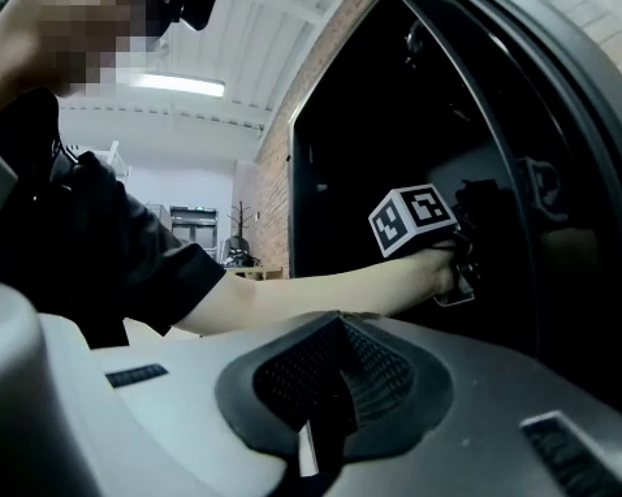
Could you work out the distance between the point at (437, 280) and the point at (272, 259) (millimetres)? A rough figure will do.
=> Approximately 1769 mm.
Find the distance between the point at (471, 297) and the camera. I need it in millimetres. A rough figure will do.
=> Approximately 210 mm.
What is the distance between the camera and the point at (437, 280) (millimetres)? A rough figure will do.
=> Approximately 210 mm.
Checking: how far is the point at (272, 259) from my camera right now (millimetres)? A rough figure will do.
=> Approximately 1900 mm.
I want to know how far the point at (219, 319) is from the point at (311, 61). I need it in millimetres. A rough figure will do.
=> Approximately 1785 mm.
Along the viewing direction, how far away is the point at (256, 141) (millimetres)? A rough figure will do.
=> Approximately 2700 mm.
